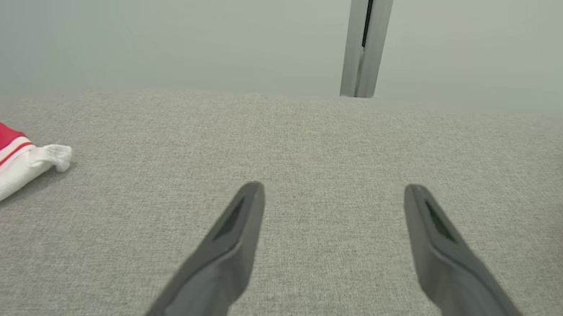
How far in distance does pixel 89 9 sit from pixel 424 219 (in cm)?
73.9

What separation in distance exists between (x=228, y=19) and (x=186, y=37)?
88 mm

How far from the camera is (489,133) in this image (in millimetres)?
357

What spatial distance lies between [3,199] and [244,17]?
20.37 inches

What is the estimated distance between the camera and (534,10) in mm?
647

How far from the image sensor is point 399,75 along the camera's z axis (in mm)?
724

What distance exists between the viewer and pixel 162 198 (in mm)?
255

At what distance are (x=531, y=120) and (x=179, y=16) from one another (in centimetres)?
59.3

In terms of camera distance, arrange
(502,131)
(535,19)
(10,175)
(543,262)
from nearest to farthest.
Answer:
(543,262) < (10,175) < (502,131) < (535,19)

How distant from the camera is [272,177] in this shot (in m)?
0.277

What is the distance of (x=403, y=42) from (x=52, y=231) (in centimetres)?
65.9

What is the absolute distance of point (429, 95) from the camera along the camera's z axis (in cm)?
74.3

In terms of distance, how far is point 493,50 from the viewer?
691 mm

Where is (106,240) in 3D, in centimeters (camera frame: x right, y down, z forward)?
(-10.6, 5.1, 22.3)

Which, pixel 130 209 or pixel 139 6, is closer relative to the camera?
pixel 130 209

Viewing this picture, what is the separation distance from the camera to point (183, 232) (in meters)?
0.229

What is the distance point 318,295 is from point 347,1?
0.593 metres

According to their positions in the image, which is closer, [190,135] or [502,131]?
[190,135]

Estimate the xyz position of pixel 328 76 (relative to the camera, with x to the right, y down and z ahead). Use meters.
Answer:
(0.097, -0.168, 0.726)

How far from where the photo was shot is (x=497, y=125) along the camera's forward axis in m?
0.382

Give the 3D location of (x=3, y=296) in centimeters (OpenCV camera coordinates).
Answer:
(-14.7, 7.3, 19.3)

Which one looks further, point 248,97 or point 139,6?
point 139,6

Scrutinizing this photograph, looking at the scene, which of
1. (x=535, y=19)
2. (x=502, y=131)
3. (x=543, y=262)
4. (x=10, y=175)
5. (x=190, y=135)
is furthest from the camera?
(x=535, y=19)
